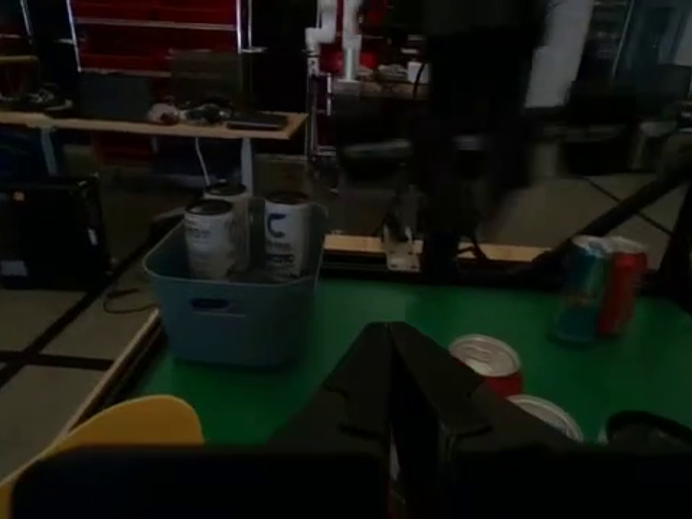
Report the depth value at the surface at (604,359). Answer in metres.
I'd say 0.578m.
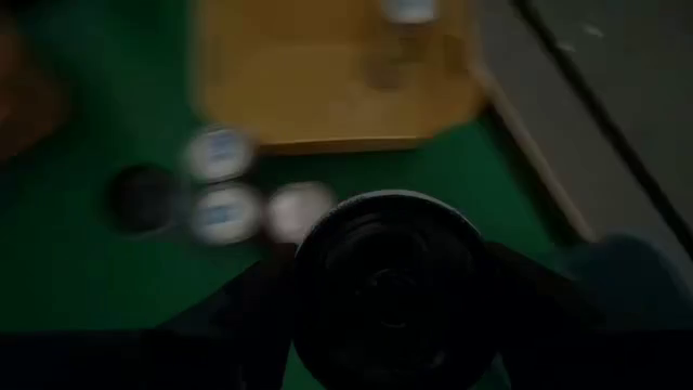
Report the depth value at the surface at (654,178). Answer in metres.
I'd say 1.444m.
